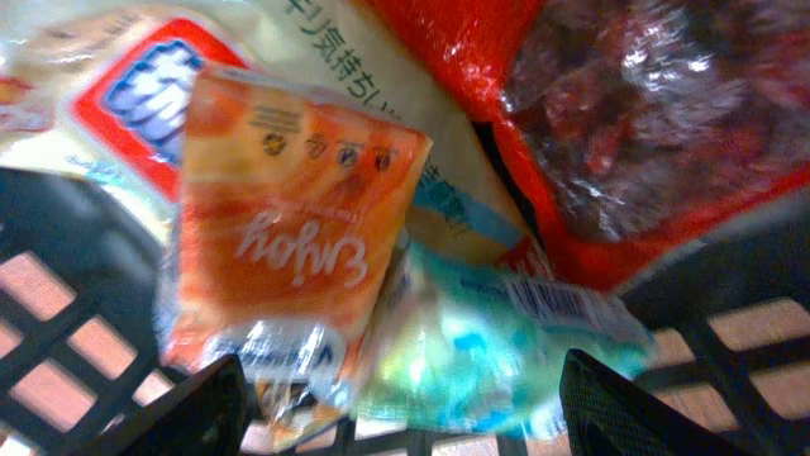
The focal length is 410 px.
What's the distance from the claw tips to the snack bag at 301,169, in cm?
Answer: 5.1 centimetres
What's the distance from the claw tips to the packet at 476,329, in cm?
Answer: 2.1 centimetres
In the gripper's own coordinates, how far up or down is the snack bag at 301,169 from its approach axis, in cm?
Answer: up by 4.6 centimetres
